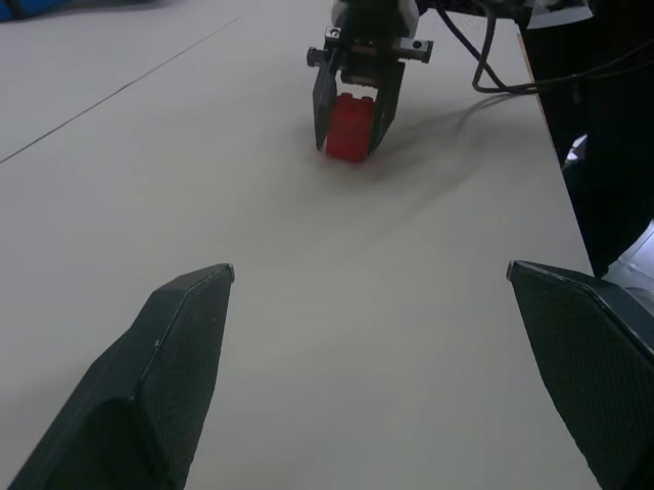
(1) I'd like the distance from the camera to the spot at <374, 165>.
(A) 12 inches
(B) 6 inches
(C) 8 inches
(D) 4 inches
Solution: (A) 12 inches
(2) If you measured straight from the spot at <395, 97> to the spot at <126, 102> with a ruler, what would you get?
(A) 9 inches
(B) 5 inches
(C) 16 inches
(D) 3 inches
Solution: (A) 9 inches
(3) Which is the closer of the two, the spot at <134, 351> or the spot at <395, 97>?
(A) the spot at <134, 351>
(B) the spot at <395, 97>
Solution: (A) the spot at <134, 351>
(4) From this vantage point, how far off is the spot at <126, 102>?
(A) 13 inches
(B) 19 inches
Solution: (A) 13 inches
(5) What depth would a depth sensor at the camera report for the spot at <98, 381>?
(A) 5 inches
(B) 10 inches
(C) 2 inches
Solution: (C) 2 inches
